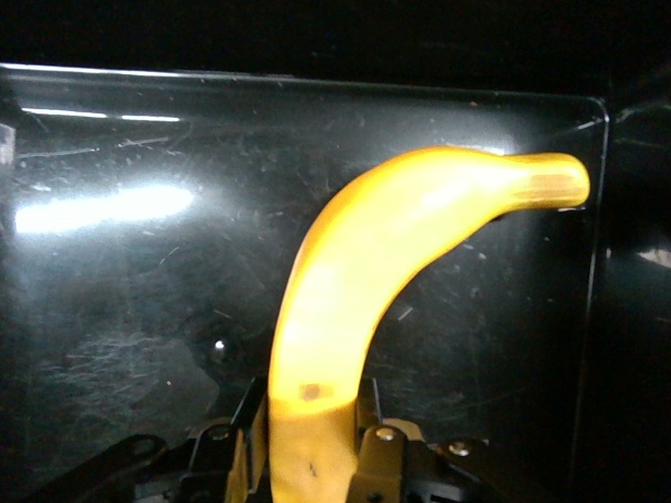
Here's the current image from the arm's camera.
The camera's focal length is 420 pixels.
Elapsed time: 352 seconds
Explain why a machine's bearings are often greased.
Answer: Grease reduces friction and wear between the moving parts.
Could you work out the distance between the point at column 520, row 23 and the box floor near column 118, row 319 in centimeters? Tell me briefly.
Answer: approx 17.7 centimetres
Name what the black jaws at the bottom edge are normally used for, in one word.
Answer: Gripping
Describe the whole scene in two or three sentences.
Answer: A smooth, curved yellow banana, possibly a plastic one, sits between the black jaws of a gripper at the bottom of the view. Behind it is a shiny, scratched black surface with raised edges, like the inside of a bin or tray. Bright light reflects off the surface on the left.
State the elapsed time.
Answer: 352 seconds
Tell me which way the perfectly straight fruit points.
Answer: It isn't straight; it curves to the right.
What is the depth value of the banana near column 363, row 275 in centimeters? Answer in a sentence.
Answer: It's 13.2 centimetres away.
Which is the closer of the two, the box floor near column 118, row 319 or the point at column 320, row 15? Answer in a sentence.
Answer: I'd say the point at column 320, row 15.
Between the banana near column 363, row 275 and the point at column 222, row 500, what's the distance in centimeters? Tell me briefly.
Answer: Best guess: 7.1 centimetres.
